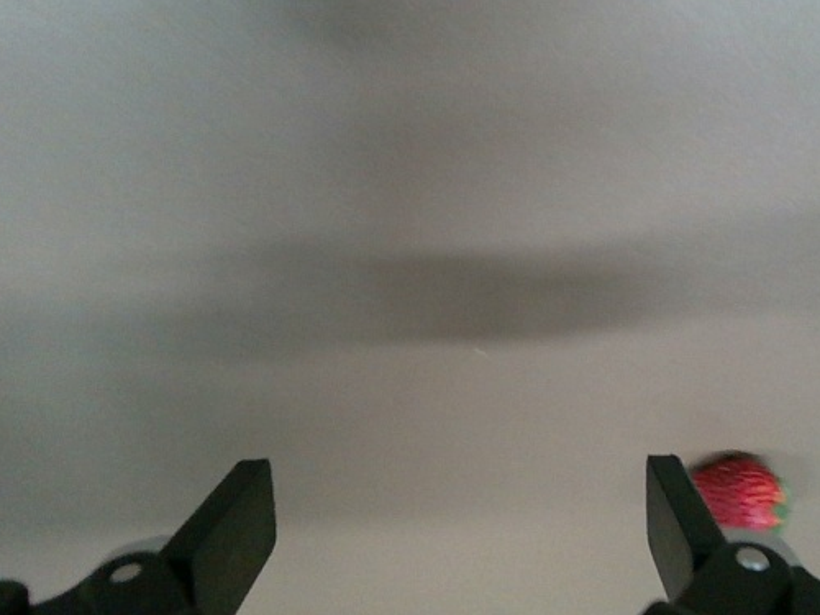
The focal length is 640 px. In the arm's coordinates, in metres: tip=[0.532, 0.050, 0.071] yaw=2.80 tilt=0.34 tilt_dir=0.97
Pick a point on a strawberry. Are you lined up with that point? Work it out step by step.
Strawberry: at (745, 496)
Spot straight below the gripper: (489, 308)
Error right in the picture ≈ 0.099 m
Error up in the picture ≈ -0.072 m
Picture right, in the arm's axes = (cos(yaw), sin(yaw)) = (cos(2.80), sin(2.80)) = (-0.942, 0.335)
Picture up, in the arm's axes = (-sin(yaw), cos(yaw)) = (-0.335, -0.942)
Move = error right * picture right + error up * picture up = 0.099 * (-0.942, 0.335) + (-0.072) * (-0.335, -0.942) = (-0.069, 0.101) m
Goal = tip + move = (0.532, 0.050) + (-0.069, 0.101) = (0.463, 0.151) m
Distance to move = sqrt((-0.069)^2 + 0.101^2) = 0.122 m
Lined up (within 0.02 m)? 0.122 >= 0.02, so no
